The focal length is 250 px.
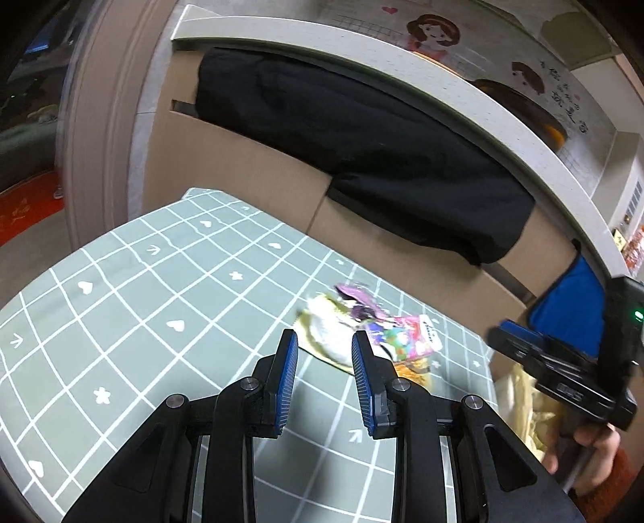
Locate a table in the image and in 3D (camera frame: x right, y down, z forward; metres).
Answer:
(121, 306), at (-0.182, 0.031, 0.168)

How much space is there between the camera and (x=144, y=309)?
181mm

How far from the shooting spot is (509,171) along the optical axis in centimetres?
27.5

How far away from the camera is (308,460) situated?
0.485 feet

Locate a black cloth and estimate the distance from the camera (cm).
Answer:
(362, 137), 31.1 cm

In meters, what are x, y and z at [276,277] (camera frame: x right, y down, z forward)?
(-0.057, 0.007, 0.300)

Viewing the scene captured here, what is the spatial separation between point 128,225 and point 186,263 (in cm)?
10.8

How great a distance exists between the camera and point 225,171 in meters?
0.43

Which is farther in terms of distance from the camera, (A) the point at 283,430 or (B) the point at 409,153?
(B) the point at 409,153

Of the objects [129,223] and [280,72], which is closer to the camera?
[129,223]

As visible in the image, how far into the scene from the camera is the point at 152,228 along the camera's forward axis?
0.26 m

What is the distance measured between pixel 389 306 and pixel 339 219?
0.540 feet

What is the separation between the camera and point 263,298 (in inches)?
10.40

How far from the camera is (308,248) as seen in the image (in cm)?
38.3

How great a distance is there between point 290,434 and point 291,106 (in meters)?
0.42

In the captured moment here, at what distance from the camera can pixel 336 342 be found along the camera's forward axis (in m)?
0.23

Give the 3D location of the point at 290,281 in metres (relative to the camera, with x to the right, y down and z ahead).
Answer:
(-0.040, 0.012, 0.306)

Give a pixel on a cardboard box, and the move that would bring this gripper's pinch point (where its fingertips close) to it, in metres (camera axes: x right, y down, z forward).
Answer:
(250,169), offset (-0.133, -0.222, 0.283)

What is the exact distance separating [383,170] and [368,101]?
10.7cm

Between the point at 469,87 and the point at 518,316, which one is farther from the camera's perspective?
the point at 518,316
